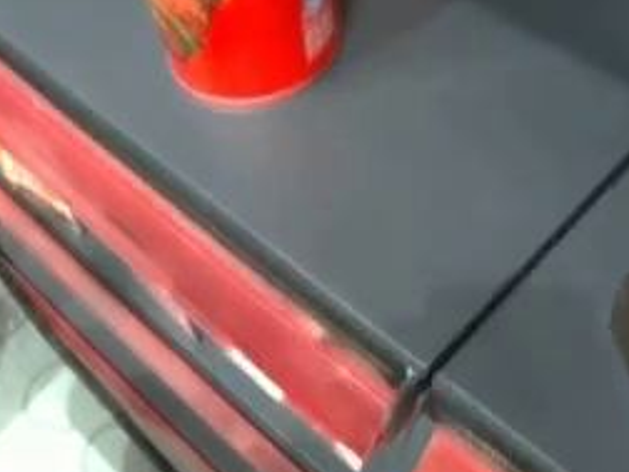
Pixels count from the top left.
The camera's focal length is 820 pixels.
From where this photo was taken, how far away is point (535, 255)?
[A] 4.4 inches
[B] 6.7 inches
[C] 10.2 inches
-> C
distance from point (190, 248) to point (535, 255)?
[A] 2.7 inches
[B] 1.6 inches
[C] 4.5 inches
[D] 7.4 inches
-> C
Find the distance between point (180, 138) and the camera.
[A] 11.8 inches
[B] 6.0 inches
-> A
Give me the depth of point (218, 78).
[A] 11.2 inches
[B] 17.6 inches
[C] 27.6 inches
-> A
